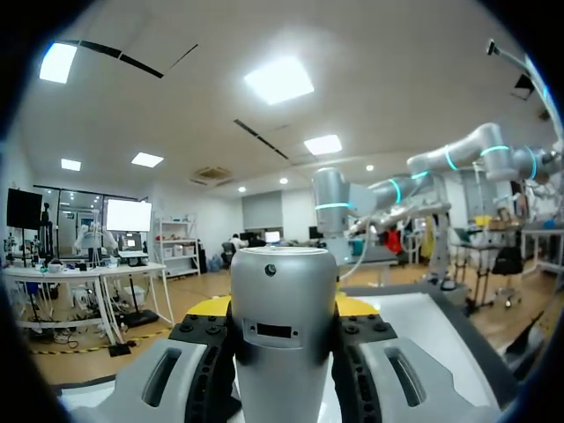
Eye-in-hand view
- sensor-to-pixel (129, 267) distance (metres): 1.39
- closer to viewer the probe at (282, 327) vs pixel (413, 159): probe at (282, 327)
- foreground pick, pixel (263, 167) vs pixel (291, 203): pixel (263, 167)
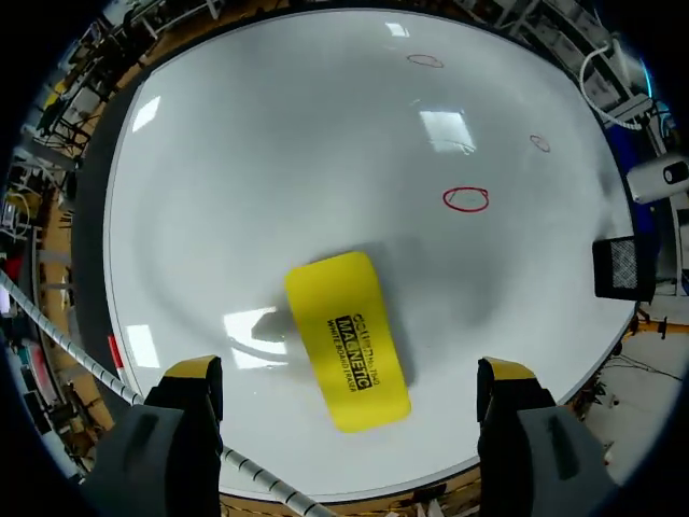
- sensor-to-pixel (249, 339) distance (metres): 0.14
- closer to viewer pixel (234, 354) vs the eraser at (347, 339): eraser at (347, 339)
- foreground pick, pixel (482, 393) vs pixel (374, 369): pixel (482, 393)
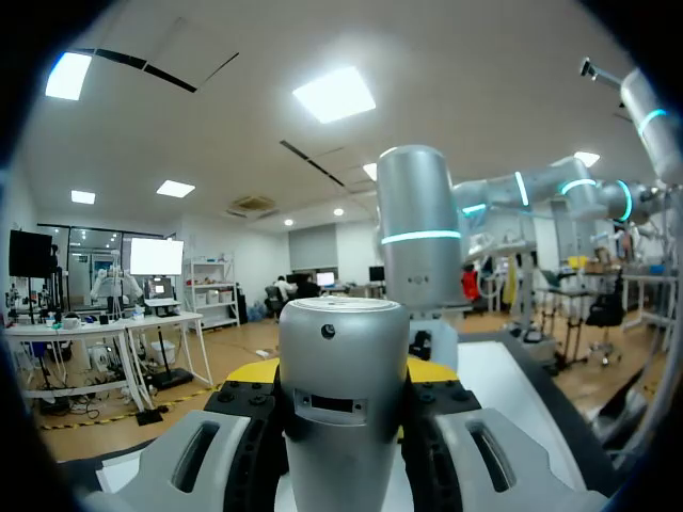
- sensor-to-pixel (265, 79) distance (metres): 1.34
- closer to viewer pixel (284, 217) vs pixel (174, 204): pixel (174, 204)
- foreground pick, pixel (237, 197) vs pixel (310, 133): pixel (310, 133)
